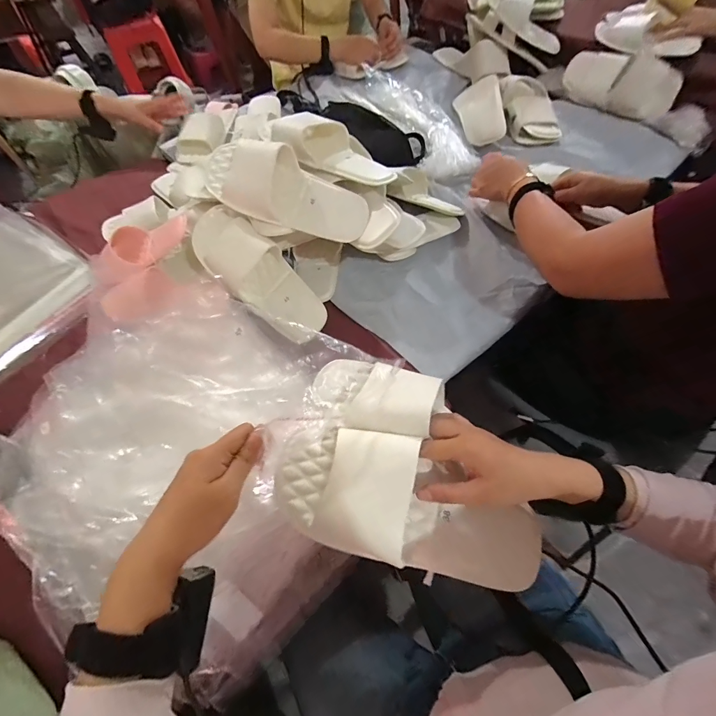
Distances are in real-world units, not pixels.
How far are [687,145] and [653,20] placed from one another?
28.0 cm

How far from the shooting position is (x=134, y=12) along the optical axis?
163.6 cm

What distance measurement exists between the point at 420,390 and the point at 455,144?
2.187 feet

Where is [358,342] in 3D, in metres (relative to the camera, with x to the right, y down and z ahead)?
(0.002, -0.026, 0.590)

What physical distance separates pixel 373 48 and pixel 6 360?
1.132 metres

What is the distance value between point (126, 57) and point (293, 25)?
131.9 cm

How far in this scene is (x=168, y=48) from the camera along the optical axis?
176.3 centimetres

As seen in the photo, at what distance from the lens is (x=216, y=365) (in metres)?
0.515

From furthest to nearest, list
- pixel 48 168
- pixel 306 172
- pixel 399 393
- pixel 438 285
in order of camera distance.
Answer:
pixel 48 168 > pixel 438 285 > pixel 306 172 > pixel 399 393

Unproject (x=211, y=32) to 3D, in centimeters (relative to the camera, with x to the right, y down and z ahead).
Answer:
(-50.0, -111.2, 121.8)

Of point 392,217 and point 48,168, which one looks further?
point 48,168

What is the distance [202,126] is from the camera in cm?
83.0

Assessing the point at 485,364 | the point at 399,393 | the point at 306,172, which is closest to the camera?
the point at 399,393

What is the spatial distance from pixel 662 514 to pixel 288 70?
1467mm

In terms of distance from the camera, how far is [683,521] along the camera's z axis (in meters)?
0.312

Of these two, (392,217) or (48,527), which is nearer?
(48,527)

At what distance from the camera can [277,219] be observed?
1.847ft

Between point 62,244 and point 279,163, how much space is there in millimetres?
501

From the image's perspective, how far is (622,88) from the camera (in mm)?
789

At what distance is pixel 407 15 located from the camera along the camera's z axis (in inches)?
53.64

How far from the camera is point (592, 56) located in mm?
800

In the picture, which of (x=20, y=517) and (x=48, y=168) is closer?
(x=20, y=517)

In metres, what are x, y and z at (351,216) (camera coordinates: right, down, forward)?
(-0.010, -0.228, 0.573)
